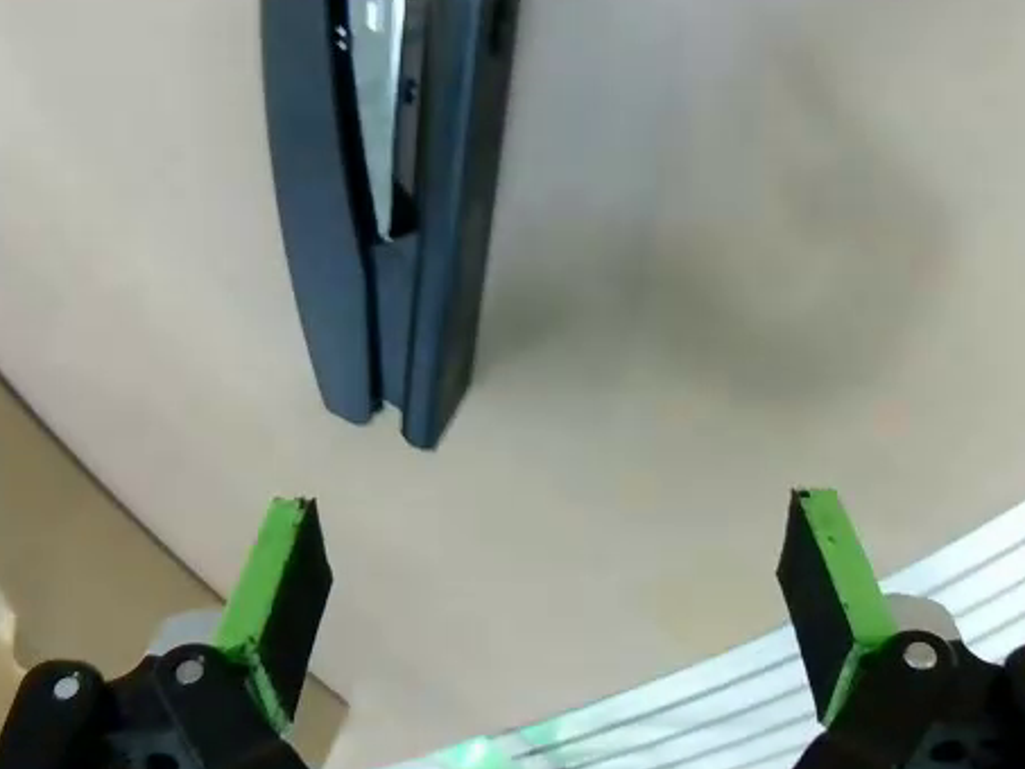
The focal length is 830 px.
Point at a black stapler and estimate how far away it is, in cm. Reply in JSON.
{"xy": [388, 75], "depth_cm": 17.4}
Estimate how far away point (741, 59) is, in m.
0.179
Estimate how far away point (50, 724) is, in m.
0.081
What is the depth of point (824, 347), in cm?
20.6
